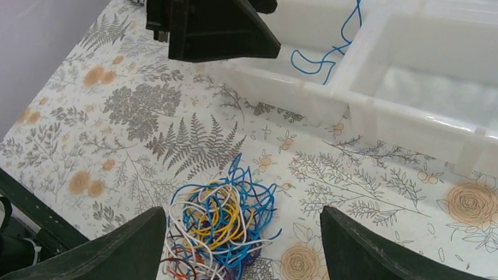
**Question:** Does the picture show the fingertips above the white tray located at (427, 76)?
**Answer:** no

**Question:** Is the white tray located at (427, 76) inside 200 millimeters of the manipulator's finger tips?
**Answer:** no

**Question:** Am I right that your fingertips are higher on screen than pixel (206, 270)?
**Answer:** yes

